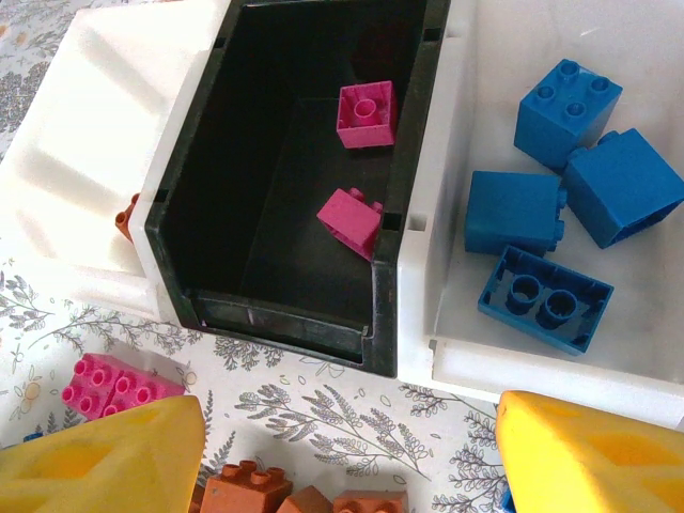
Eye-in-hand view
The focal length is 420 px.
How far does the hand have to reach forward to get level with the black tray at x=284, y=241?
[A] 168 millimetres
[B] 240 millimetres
[A] 168 millimetres
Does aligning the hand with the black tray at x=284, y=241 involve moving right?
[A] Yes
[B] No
[B] No
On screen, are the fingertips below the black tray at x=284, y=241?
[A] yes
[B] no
[A] yes
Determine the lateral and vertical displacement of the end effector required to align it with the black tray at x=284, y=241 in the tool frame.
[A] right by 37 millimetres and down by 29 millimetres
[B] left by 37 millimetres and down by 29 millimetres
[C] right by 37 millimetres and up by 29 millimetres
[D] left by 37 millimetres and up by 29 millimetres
[B] left by 37 millimetres and down by 29 millimetres
